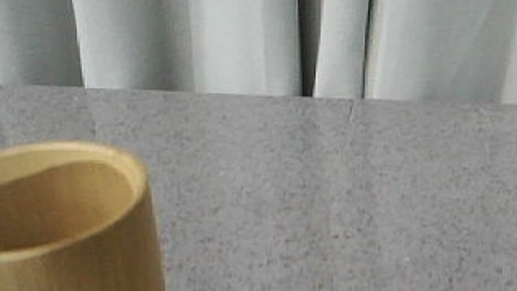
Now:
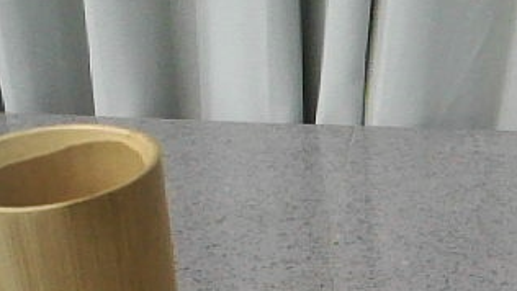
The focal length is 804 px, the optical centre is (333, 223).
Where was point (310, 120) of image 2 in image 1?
[308, 90]
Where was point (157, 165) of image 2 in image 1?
[145, 192]
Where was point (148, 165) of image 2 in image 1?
[135, 193]
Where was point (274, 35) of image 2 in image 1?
[269, 5]
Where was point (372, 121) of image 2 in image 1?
[372, 93]
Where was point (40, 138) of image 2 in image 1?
[20, 155]
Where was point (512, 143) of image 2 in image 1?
out of view
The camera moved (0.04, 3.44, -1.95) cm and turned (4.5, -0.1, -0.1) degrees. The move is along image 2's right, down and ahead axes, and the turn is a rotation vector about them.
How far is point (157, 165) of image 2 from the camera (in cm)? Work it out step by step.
In image 1: (145, 192)
Lens distortion: small
Without the rotation = (145, 192) rotated by (-4.5, 0.1, 0.1) degrees = (146, 255)
Parallax in y = 255 - 165 = 90 px
Pixels from centre = 255 - 223 = 32 px
Depth = (focal length * move down - pixels from centre * move ahead) / parallax = (804 * 3.44 - 32 * (-1.95)) / 90 = (2765.76 - (-62.4)) / 90 = 2828.16 / 90 = 31.4 cm
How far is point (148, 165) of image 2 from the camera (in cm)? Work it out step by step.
In image 1: (135, 193)
Lens distortion: small
Without the rotation = (135, 193) rotated by (-4.5, 0.1, 0.1) degrees = (136, 256)
Parallax in y = 256 - 165 = 91 px
Pixels from centre = 256 - 223 = 33 px
Depth = (focal length * move down - pixels from centre * move ahead) / parallax = (804 * 3.44 - 33 * (-1.95)) / 91 = (2765.76 - (-64.35)) / 91 = 2830.11 / 91 = 31.1 cm
